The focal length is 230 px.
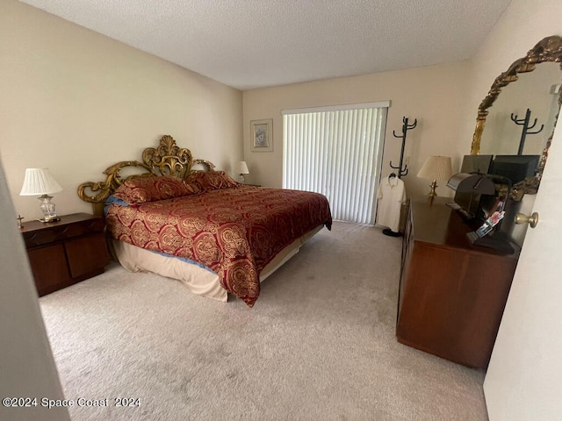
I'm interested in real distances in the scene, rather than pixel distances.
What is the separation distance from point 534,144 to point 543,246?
31.8 inches

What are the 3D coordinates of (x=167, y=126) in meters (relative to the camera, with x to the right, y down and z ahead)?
(-1.65, -1.22, 3.32)

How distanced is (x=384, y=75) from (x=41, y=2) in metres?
3.99

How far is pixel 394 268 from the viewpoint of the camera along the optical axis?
8.34 ft

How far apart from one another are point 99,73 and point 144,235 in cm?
192

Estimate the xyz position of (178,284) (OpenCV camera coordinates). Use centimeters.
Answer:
(-100, 72, 222)

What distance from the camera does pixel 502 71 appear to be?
1942 mm

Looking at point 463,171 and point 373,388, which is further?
point 463,171

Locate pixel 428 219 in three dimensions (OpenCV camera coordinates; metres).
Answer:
(1.15, 0.07, 1.78)

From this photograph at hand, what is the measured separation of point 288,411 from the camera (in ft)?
3.73

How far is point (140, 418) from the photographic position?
1.11m

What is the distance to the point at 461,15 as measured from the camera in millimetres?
2100

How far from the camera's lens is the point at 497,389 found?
41.0 inches

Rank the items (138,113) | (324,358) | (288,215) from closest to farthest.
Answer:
1. (324,358)
2. (288,215)
3. (138,113)

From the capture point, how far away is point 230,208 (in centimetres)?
233

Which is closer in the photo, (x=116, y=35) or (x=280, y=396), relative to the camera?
(x=280, y=396)

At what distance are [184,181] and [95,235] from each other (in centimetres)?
132

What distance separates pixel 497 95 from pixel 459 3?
2.80 ft

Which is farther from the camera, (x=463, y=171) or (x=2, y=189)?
(x=463, y=171)

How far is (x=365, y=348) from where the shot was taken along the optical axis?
1.50m

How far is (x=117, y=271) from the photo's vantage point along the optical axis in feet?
8.07

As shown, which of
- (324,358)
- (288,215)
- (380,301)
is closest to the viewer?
(324,358)

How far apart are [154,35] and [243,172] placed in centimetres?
238
